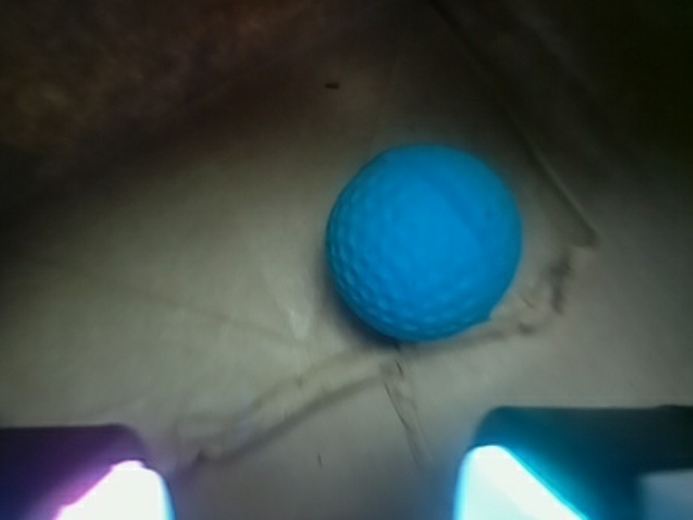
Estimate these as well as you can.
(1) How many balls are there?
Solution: There is one ball.
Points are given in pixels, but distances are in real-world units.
(2) Say how far the spot at (98, 333) is from the spot at (570, 64). Use a full sentence.
Solution: The Euclidean distance from the spot at (98, 333) to the spot at (570, 64) measures 138 millimeters.
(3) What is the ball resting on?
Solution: The ball is resting on a pale, creased surface.
(4) What is the true 3D distance from the blue ball near (423, 240) to the spot at (364, 71)? Use a full sentence.
Solution: The 3D distance between the blue ball near (423, 240) and the spot at (364, 71) comes to 61 millimeters.
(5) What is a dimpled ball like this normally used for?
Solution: Playing or practising golf.
